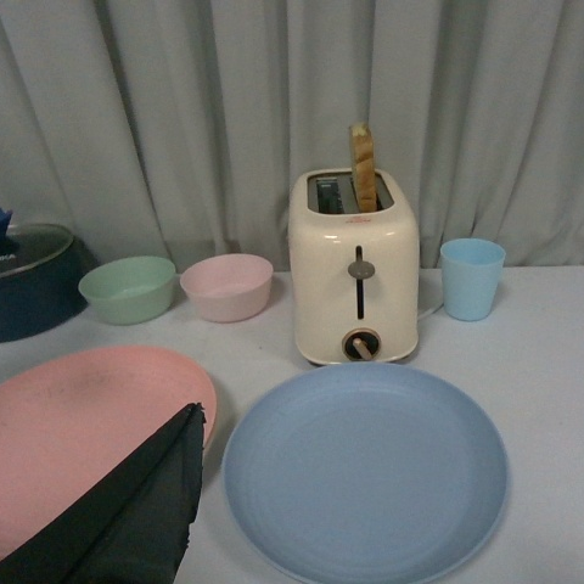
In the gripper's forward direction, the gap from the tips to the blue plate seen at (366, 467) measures 7.8 in.
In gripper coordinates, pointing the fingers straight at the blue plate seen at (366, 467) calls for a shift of 0.5 in right and 9.8 in down.
